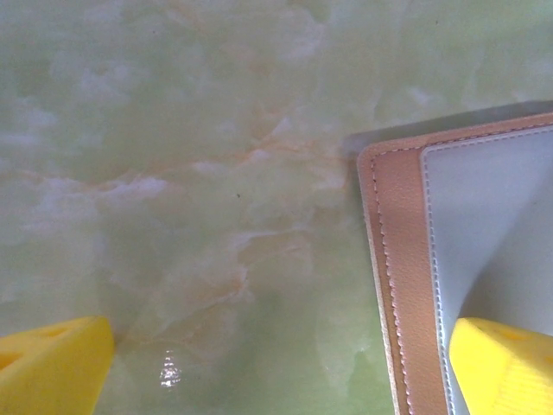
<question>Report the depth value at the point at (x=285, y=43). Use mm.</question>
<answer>approx. 95 mm</answer>
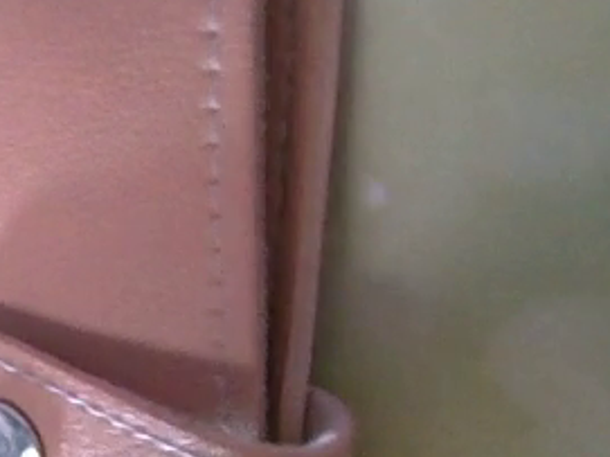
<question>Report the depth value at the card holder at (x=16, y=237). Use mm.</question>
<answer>approx. 88 mm</answer>
